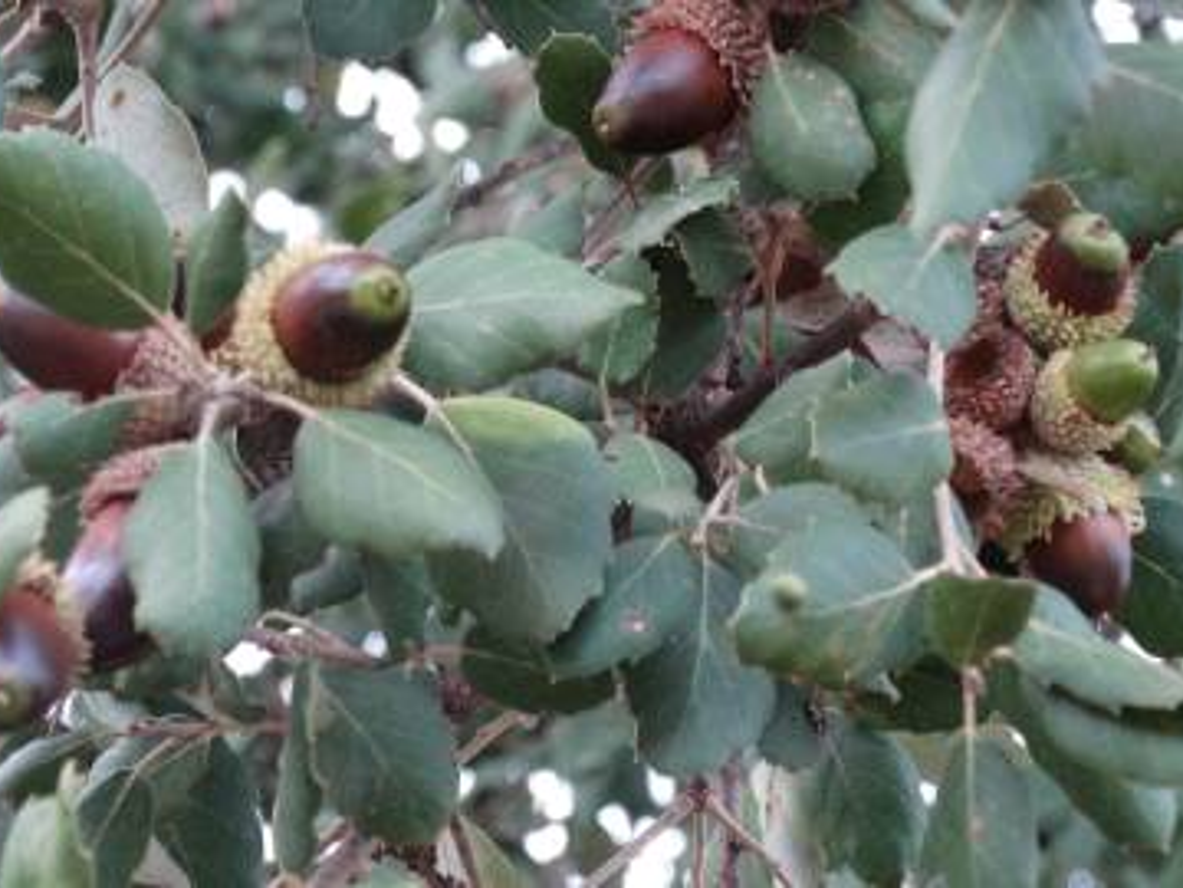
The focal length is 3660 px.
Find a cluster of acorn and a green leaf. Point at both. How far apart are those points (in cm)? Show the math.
Cluster of acorn: pixel (1056, 409), depth ≈ 50.0 cm
Green leaf: pixel (533, 521), depth ≈ 48.6 cm
Gap across the image ≈ 7.2 cm
Depth gap = 50.0 − 48.6 = 1.4 cm
Straight-line distance = √(gap across the image² + depth gap²) = √(7.2² + 1.4²) = 7.3 cm
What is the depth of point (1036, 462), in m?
0.505
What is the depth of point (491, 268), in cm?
50.0
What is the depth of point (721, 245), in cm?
53.6
